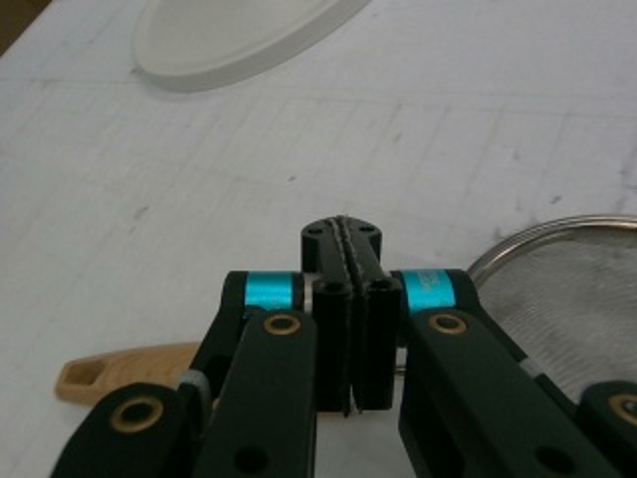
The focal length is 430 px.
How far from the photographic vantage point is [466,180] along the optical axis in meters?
0.14

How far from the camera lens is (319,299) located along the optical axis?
0.249 feet

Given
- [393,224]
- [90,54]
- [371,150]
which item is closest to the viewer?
[393,224]

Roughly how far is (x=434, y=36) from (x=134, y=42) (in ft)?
0.69

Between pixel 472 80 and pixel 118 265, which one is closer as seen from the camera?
pixel 472 80

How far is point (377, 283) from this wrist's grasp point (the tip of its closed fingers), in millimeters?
35

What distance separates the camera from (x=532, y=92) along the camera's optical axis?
0.15m

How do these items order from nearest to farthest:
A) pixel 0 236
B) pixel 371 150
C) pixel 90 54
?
pixel 371 150 < pixel 0 236 < pixel 90 54

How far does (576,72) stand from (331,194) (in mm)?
90

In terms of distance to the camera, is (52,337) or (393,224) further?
(52,337)

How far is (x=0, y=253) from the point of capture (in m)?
0.24

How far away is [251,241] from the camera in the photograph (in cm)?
16.7

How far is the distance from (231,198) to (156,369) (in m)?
0.08

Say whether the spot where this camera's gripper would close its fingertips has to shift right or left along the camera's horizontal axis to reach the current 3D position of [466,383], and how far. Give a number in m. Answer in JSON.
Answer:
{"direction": "right", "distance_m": 0.017}

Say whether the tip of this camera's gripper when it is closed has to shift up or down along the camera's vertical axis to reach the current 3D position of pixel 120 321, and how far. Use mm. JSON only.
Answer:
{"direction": "down", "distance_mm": 28}

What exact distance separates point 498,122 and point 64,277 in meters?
0.20

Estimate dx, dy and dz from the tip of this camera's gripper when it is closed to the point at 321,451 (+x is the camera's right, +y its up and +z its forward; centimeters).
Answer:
(-0.1, -5.1, 0.5)

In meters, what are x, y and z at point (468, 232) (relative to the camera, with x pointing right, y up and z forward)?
(0.045, 0.002, 0.133)

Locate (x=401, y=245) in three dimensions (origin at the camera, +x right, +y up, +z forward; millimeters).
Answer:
(26, -2, 140)

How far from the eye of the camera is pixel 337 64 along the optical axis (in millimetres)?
202

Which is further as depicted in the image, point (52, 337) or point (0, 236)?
point (0, 236)

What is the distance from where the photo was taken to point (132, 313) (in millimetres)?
175

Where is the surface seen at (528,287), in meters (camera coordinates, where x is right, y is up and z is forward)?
(0.056, -0.013, 0.118)

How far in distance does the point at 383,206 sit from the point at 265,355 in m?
0.10

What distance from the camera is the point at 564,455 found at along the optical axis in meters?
0.05

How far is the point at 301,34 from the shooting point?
0.702ft

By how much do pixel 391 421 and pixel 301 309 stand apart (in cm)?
5.2
